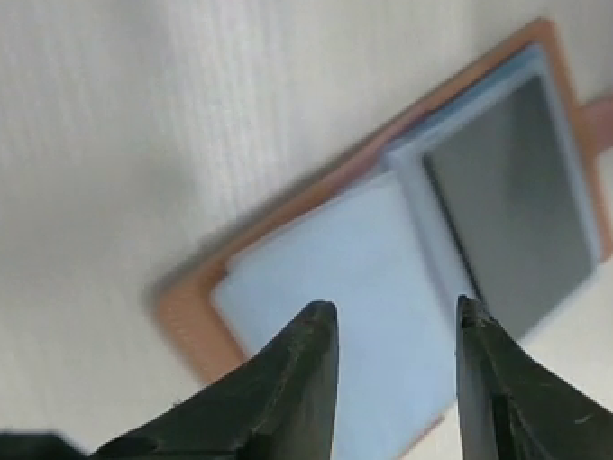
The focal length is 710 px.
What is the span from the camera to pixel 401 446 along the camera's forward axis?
9.63 inches

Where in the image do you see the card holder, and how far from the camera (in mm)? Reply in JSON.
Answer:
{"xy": [379, 316], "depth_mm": 219}

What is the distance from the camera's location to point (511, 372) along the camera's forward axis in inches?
3.88

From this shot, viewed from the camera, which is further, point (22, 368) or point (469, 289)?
point (469, 289)

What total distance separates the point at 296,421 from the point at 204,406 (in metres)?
0.012

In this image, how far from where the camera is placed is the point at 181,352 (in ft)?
0.653

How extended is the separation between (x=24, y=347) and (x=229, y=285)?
0.172ft

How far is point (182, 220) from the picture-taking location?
189mm

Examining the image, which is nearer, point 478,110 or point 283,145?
point 283,145

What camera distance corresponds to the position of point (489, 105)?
0.221m

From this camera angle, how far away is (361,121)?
0.678 ft

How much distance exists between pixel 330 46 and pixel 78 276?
90 millimetres

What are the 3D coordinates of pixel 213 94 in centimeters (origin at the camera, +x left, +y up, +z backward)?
(2.3, 3.5, -18.4)

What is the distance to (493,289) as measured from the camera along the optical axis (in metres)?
0.240

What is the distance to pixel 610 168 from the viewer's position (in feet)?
0.863

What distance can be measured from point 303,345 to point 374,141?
10.7cm

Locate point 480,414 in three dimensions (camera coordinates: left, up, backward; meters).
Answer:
(-0.024, -0.025, -0.094)

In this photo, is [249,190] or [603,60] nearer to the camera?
[249,190]
